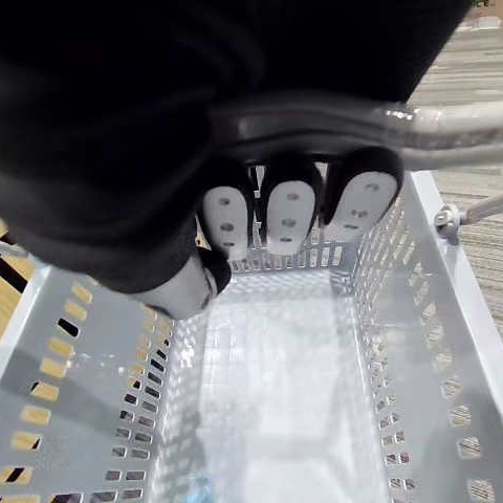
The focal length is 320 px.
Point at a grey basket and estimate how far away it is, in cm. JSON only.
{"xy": [345, 376], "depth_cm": 33.1}
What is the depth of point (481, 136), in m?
0.068
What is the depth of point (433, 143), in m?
0.070
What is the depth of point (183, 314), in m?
0.108
